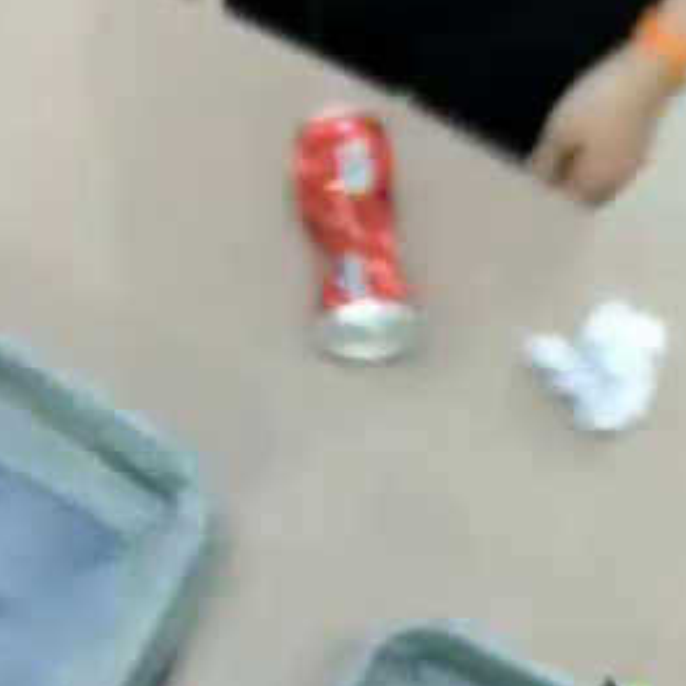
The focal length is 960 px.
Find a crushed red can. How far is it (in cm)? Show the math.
Pixel: (343, 157)
Endpoints: (313, 240), (394, 229)
Size in the image = sqrt((394 - 313)**2 + (240 - 229)**2) = 82 px
Actual size ~ 4.1 cm
Distance from the camera = focal length * actual size / size in the image = 960 * 4.1 / 82 = 48.0 cm
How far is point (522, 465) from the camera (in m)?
0.478
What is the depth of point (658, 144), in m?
1.658
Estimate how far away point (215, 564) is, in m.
0.455
